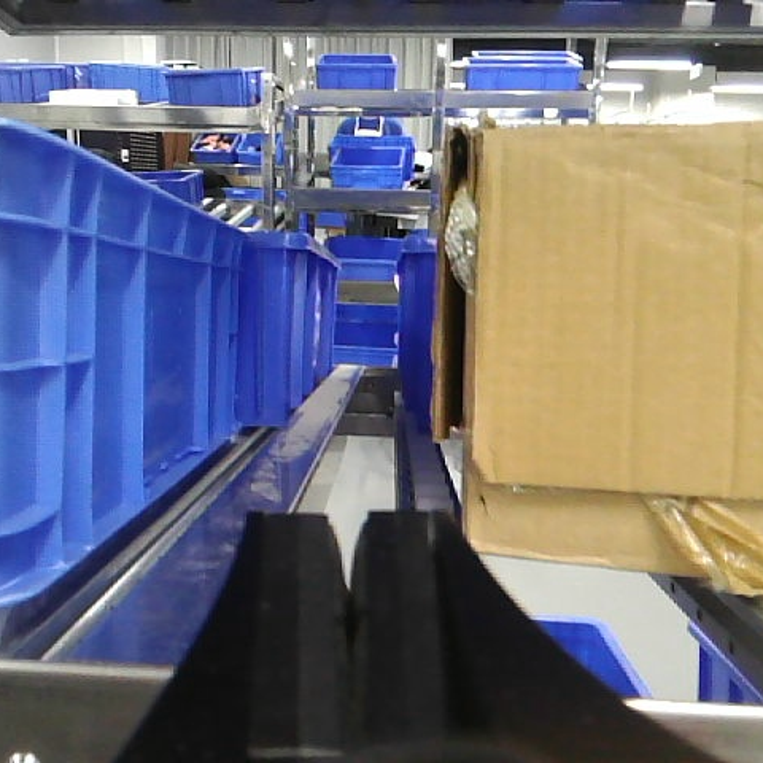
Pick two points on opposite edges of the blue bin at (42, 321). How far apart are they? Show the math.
Real size ≈ 15.6 cm
Endpoints: (42, 131), (42, 588)
Apparent size = 588 - 131 = 457 px
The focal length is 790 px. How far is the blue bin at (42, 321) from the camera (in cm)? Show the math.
Depth = focal length × real size / apparent size = 790 × 15.6 / 457 = 27.0 cm
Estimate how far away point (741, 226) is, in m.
0.32
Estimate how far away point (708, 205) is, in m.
0.33
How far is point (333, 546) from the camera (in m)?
0.11
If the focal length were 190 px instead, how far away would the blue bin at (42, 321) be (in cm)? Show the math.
Depth = focal length × real size / apparent size = 190 × 15.6 / 457 = 6.5 cm
